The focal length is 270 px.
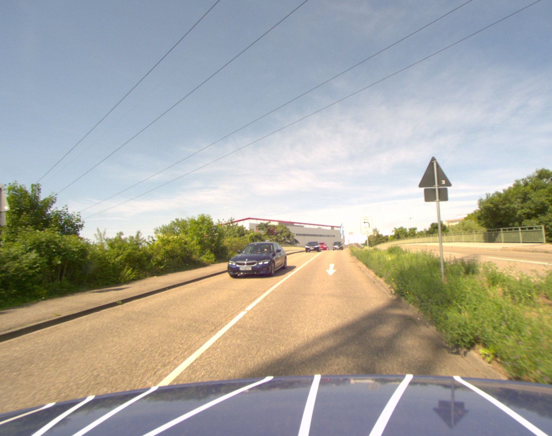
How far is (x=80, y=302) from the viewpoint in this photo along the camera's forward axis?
826 centimetres

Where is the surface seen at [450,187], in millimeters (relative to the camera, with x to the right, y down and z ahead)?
(4134, -723, 5883)

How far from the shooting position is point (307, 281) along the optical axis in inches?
400

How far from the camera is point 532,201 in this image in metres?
17.2

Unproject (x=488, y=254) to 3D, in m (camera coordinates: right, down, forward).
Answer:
(11.68, 1.95, 13.07)

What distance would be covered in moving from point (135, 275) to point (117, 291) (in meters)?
2.54

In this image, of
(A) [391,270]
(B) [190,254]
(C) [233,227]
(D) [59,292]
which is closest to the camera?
(A) [391,270]

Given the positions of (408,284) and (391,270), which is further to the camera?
(391,270)

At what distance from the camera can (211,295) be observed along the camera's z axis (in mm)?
8372

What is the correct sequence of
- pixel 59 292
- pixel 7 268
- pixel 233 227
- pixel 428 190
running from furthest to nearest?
1. pixel 233 227
2. pixel 59 292
3. pixel 7 268
4. pixel 428 190

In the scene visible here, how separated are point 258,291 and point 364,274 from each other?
15.7ft

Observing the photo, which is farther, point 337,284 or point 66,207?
point 66,207

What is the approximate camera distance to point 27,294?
8.34m

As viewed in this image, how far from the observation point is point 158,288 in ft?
32.0

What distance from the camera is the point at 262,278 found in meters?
11.6

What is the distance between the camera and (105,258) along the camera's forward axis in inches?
457

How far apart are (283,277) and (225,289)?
322 centimetres

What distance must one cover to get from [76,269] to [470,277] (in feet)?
38.0

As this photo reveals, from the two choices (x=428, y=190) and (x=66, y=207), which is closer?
(x=428, y=190)

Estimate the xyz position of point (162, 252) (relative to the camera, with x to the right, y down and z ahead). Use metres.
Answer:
(-5.39, 1.77, 14.34)

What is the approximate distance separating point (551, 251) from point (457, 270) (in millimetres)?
10819

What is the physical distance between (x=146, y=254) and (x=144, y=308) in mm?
7441

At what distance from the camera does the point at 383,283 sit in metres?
7.69
